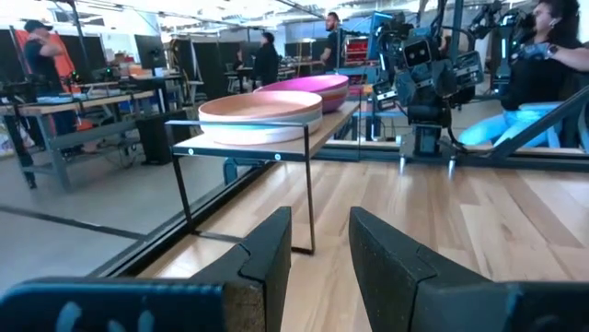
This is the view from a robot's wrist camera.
Query: Identify the one closer to the camera: the spot at (259,16) or the spot at (80,154). Reply in plain English.
Result: In this photo, of the spot at (259,16) and the spot at (80,154), the one closer to the camera is the spot at (80,154).
Query: Give me the depth of the spot at (164,162). [feet] Reply in plain English.
Result: The spot at (164,162) is at a depth of 12.5 ft.
Query: Tell me the distance from the viewpoint to the spot at (287,263). [feet] Reply in plain English.
Result: Relative to the camera, the spot at (287,263) sits at a depth of 0.3 ft.
Query: Q: distance between the spot at (28,68) and the spot at (368,281) (feet)? Reply in plain English.
Result: The distance from the spot at (28,68) to the spot at (368,281) is 13.6 ft.
